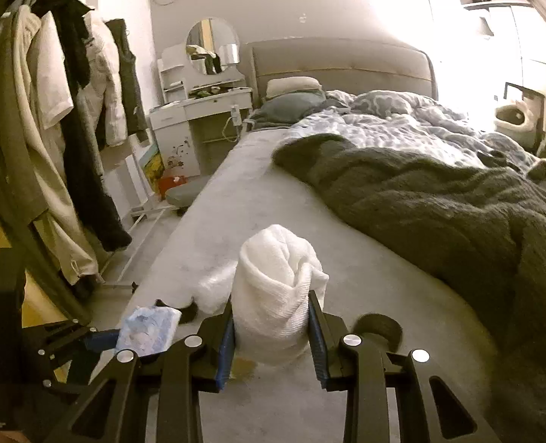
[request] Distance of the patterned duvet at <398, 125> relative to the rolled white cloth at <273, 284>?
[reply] Around 100.0 centimeters.
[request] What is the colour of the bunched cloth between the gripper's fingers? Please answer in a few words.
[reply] White or cream
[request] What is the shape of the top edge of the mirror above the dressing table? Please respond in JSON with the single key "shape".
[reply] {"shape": "rounded"}
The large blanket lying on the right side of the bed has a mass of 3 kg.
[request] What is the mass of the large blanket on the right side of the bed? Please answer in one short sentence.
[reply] The blanket has a mass of 3 kg.
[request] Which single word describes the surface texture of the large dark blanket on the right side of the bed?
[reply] Fluffy
